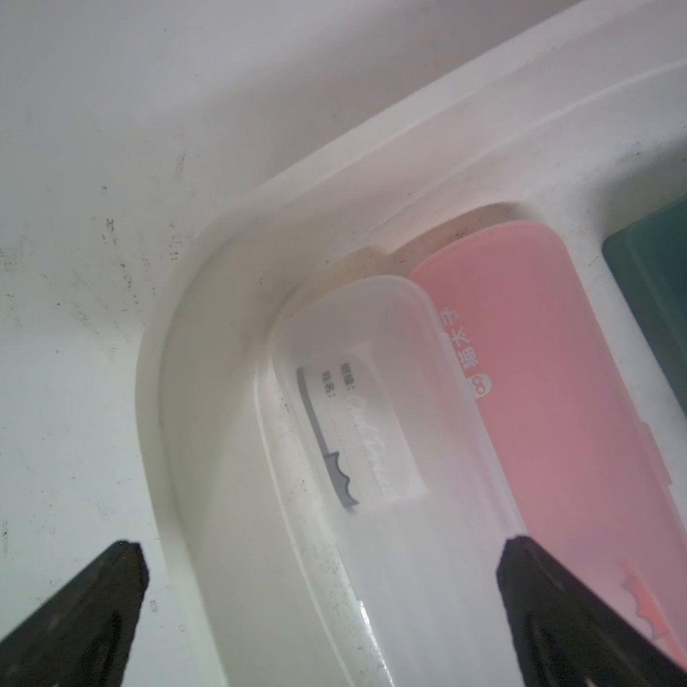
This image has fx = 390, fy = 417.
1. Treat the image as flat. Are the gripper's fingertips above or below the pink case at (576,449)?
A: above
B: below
B: below
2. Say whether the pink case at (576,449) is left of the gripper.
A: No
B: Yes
A: No
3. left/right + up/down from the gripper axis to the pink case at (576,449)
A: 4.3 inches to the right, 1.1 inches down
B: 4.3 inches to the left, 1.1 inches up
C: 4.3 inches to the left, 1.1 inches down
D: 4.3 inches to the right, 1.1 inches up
A: 4.3 inches to the right, 1.1 inches down
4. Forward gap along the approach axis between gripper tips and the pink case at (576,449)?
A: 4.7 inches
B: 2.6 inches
B: 2.6 inches
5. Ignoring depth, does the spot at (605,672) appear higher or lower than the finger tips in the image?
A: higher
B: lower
B: lower
